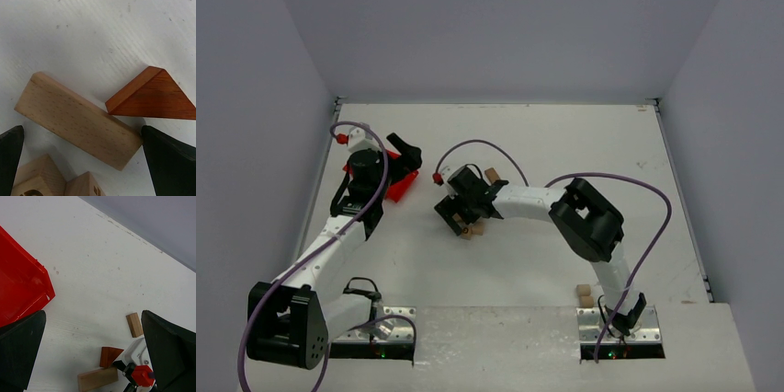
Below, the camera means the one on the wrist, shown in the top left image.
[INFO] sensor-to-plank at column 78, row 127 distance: 13.3 cm.
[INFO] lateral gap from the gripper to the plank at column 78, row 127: Left: 0.3 cm.
